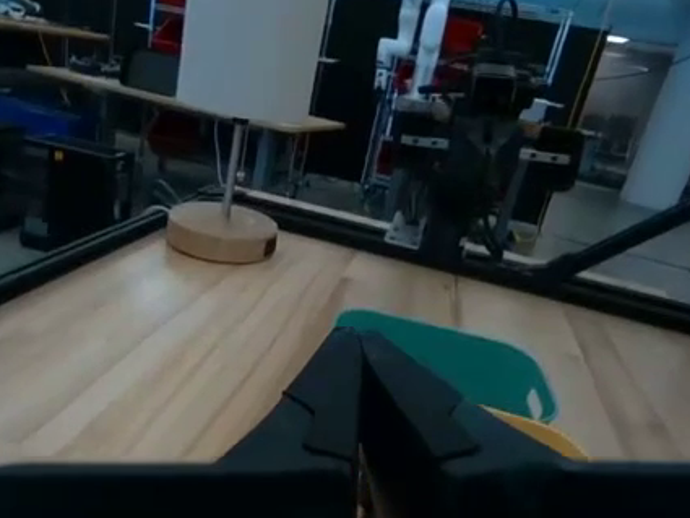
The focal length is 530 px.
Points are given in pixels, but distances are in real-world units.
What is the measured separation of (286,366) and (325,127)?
2.50 m

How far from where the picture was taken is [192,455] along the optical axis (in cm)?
32.0

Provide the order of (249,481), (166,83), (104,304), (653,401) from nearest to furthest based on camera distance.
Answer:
1. (249,481)
2. (104,304)
3. (653,401)
4. (166,83)

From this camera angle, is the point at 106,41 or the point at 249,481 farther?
the point at 106,41

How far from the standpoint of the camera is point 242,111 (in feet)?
1.83

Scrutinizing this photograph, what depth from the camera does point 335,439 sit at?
2.44 inches

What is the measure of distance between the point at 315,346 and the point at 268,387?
0.08 m

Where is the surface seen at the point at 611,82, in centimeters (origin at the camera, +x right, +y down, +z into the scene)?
(181.4, -121.2, 372.3)

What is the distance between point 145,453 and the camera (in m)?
0.31

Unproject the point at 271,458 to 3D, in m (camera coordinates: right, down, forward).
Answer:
(-0.008, 0.022, 0.056)

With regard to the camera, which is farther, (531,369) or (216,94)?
(216,94)

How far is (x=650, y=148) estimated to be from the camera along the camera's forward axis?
12.379ft

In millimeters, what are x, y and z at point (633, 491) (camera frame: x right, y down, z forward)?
(19, 15, 36)

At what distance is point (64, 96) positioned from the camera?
131.37 inches

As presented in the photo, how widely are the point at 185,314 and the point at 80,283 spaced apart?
0.371 feet

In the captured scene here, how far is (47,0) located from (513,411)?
433.7cm

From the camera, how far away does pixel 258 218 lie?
0.70m

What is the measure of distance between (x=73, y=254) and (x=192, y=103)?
20.4 centimetres

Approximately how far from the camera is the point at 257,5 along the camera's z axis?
1.731 feet

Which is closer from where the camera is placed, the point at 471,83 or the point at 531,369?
the point at 531,369

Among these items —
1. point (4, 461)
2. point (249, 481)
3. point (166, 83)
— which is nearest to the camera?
point (249, 481)

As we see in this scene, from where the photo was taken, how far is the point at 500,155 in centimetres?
51.8

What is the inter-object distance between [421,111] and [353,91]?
9.781ft
